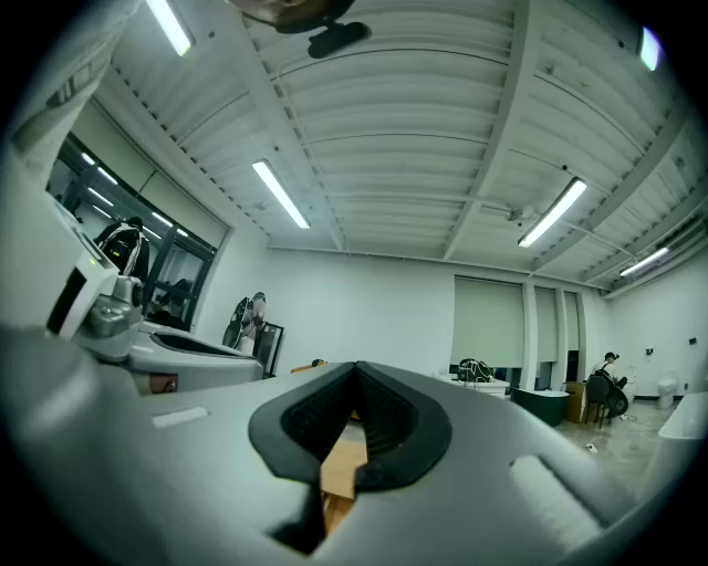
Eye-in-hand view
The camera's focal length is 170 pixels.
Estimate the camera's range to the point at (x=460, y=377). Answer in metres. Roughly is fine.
about 1.82 m
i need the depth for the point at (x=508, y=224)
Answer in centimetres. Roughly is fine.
about 172 cm
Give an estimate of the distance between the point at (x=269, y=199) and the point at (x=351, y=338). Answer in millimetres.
about 2621 mm
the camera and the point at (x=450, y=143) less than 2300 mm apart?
yes
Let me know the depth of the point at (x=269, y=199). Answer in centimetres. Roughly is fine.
about 233 cm
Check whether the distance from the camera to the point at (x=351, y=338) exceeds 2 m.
yes
